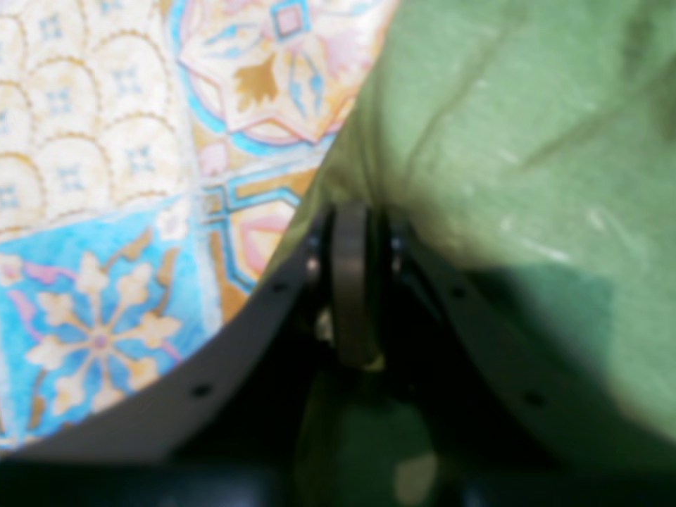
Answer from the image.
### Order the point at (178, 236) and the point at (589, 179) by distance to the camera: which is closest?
the point at (589, 179)

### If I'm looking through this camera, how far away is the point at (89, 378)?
Estimated at 5.9 in.

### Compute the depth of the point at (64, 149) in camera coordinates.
5.8 in, roughly.

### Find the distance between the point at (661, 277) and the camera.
It's 3.8 in away.

